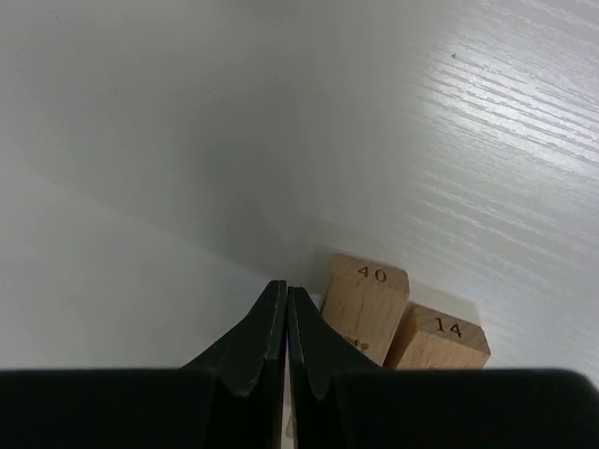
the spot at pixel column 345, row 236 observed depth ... 14.3 cm
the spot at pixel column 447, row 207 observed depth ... 13.4 cm
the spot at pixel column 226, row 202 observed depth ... 14.5 cm
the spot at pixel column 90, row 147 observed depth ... 14.5 cm
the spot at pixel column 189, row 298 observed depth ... 16.3 cm
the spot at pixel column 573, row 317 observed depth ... 14.1 cm
